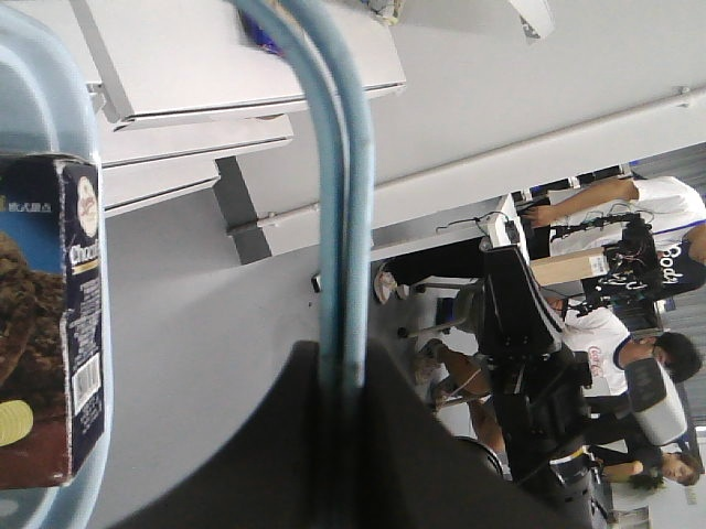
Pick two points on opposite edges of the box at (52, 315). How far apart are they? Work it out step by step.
True size ≈ 12.0 cm
Edges: (52, 155), (52, 485)
Apparent size = 485 - 155 = 330 px
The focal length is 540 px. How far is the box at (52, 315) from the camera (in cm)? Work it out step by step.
Depth = focal length · true size / apparent size = 540 · 12.0 / 330 = 19.6 cm
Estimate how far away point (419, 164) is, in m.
1.39
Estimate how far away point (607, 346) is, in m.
2.36
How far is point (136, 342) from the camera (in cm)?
128.4
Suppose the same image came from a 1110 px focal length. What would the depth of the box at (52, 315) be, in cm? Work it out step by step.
Depth = focal length · true size / apparent size = 1110 · 12.0 / 330 = 40.4 cm
